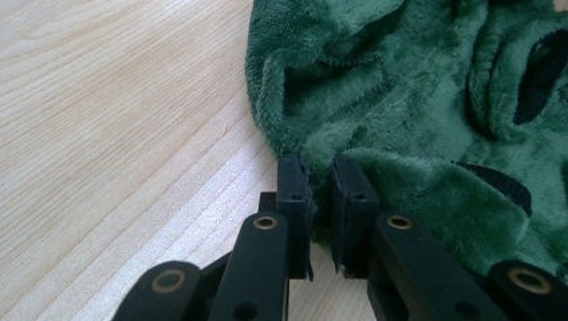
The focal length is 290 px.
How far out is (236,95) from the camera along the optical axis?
154 mm

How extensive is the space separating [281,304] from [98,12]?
185 mm

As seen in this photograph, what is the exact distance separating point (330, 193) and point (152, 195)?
87 millimetres

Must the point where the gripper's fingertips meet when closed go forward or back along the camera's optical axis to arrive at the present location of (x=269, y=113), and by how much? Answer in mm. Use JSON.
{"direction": "back", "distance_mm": 20}

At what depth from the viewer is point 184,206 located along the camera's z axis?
0.440 ft

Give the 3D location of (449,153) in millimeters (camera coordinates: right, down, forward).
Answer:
(65, -3, 114)

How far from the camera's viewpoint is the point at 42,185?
13.0cm

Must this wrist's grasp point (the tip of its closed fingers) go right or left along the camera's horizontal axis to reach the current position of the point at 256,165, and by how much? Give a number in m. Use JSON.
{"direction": "left", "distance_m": 0.023}

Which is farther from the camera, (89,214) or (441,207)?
(89,214)

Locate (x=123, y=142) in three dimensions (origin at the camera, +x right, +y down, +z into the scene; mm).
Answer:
(-78, -9, 140)

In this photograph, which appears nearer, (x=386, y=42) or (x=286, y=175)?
(x=286, y=175)

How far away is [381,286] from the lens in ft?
0.231

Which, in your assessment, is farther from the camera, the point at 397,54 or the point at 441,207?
the point at 397,54

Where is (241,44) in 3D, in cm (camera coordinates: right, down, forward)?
(-2.4, -6.5, 16.3)

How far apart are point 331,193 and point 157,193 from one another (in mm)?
87

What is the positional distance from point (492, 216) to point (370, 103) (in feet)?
0.181

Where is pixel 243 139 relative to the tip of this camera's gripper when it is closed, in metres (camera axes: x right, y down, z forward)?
(-0.030, -0.018, 0.033)

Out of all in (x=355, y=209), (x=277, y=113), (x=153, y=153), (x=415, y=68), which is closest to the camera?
(x=355, y=209)

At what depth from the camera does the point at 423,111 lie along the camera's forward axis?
0.362 ft

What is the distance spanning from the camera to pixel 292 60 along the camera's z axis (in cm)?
10.3

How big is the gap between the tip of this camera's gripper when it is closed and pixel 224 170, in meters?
0.047

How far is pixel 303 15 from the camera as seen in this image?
0.105 m

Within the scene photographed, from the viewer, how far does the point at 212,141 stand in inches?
5.70

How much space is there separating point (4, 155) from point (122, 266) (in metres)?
0.076

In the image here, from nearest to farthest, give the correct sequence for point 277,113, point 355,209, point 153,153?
point 355,209, point 277,113, point 153,153

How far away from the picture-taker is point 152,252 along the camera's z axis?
12.7 centimetres
